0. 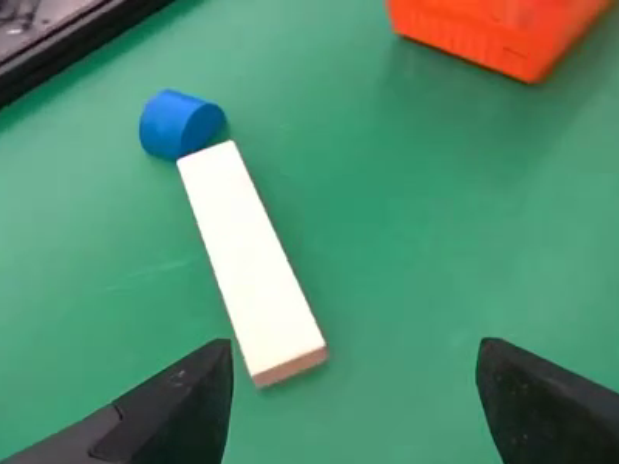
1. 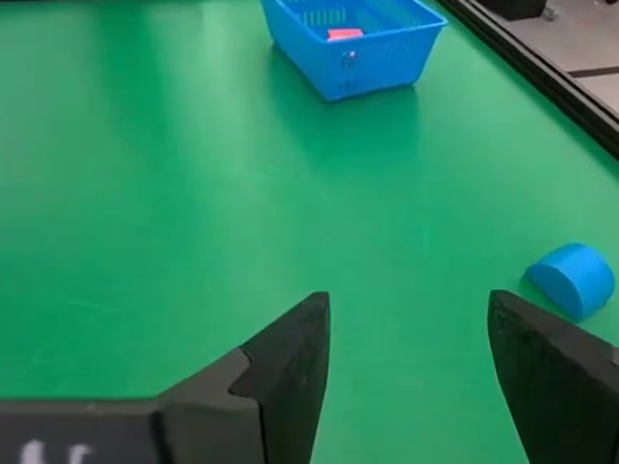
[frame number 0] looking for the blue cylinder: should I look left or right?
Left
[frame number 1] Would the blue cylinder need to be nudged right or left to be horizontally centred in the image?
Left
